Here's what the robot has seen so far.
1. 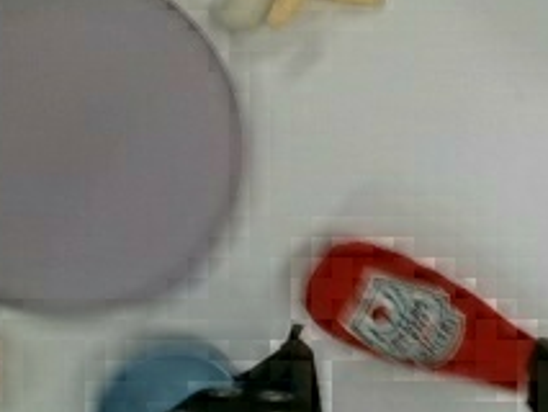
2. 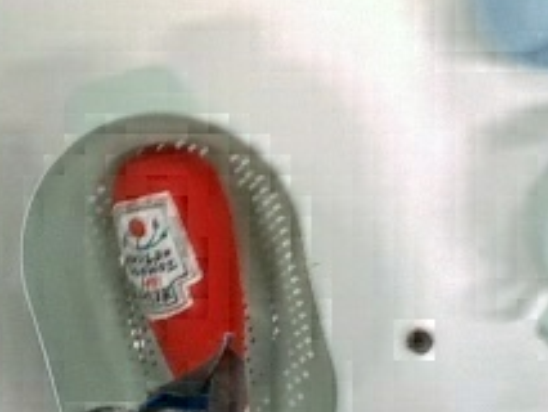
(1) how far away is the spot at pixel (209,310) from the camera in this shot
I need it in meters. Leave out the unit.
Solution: 0.430
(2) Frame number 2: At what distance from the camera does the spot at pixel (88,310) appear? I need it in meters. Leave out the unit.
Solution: 0.447
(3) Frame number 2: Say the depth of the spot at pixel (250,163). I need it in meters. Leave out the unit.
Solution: 0.438
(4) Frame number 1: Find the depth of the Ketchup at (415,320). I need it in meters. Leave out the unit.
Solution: 0.542
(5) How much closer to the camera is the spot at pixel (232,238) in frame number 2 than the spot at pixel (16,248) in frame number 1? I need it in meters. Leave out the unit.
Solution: 0.107
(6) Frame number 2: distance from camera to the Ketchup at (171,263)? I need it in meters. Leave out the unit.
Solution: 0.427
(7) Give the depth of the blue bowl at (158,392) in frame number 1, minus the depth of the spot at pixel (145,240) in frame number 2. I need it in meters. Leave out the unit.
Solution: 0.118
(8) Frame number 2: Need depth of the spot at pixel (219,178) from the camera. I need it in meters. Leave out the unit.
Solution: 0.436
